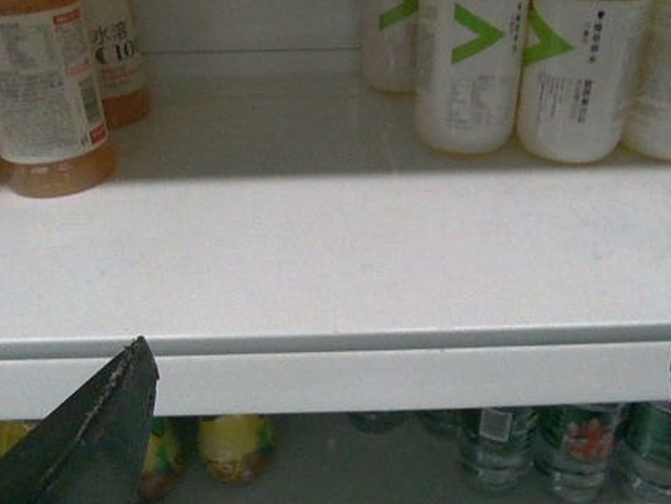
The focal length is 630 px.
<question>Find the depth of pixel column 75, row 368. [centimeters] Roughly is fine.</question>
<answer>~27 centimeters.</answer>
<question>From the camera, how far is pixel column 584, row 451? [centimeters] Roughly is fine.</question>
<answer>~49 centimeters.</answer>
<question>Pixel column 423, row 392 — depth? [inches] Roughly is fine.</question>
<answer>~11 inches.</answer>
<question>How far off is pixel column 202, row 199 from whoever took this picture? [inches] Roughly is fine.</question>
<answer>~15 inches.</answer>
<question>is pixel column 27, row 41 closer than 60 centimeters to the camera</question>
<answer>Yes.</answer>
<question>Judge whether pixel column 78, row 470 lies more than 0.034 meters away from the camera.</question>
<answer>Yes.</answer>
